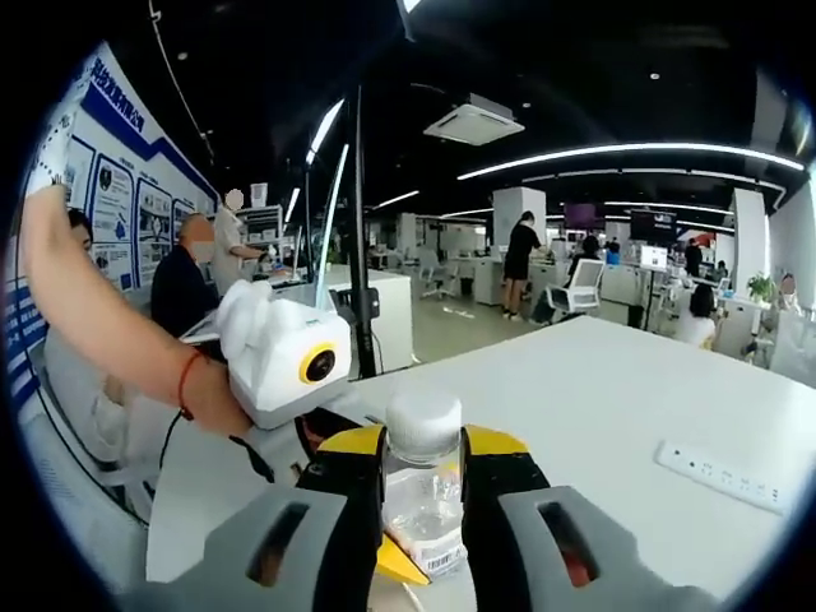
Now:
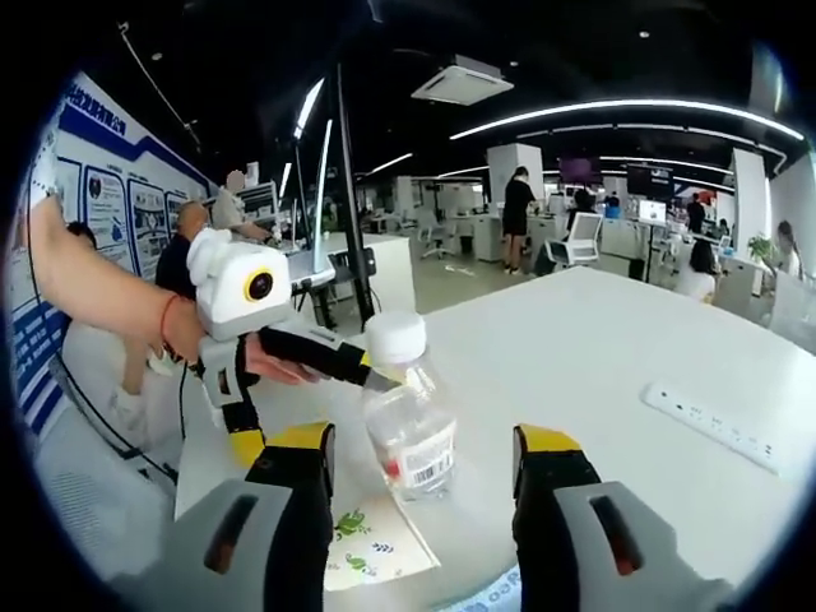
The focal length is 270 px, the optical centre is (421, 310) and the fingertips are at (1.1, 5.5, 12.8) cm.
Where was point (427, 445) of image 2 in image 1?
[448, 538]
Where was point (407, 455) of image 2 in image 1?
[422, 547]
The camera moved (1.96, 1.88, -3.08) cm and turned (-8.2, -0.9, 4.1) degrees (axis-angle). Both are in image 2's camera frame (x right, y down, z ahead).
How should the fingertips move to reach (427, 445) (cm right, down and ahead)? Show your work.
Match in image 1: (448, 538)
Lens distortion: too large to triangulate
Depth: about 14.5 cm
Right of the camera: about 0.4 cm
Down from the camera: about 8.0 cm
From the fingertips = (right, down, depth) - fingertips = (0.4, 8.0, 14.5) - (1.1, 5.5, 12.8) = (-0.7, 2.5, 1.7) cm
Would closing now pinch that exact spot? no
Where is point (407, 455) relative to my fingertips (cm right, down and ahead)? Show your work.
Match in image 1: (422, 547)
Lens distortion: too large to triangulate
Depth: about 14.3 cm
Right of the camera: about -0.8 cm
Down from the camera: about 8.7 cm
From the fingertips = (right, down, depth) - fingertips = (-0.8, 8.7, 14.3) - (1.1, 5.5, 12.8) = (-1.9, 3.2, 1.5) cm
Would closing now pinch that exact spot? no
